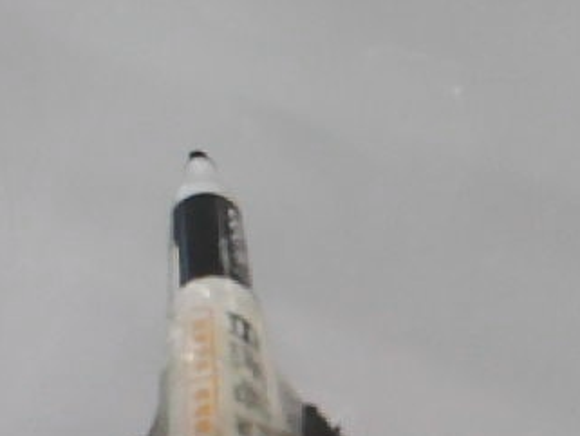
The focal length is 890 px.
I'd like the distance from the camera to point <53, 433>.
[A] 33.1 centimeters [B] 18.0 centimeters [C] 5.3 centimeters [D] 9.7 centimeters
[A] 33.1 centimeters
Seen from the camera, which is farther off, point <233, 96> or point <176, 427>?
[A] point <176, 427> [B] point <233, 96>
[B] point <233, 96>
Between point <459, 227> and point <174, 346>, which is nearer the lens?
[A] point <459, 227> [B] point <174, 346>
[B] point <174, 346>
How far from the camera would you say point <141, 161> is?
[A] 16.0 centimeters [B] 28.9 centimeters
[B] 28.9 centimeters
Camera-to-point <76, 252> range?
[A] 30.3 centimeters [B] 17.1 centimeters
[A] 30.3 centimeters
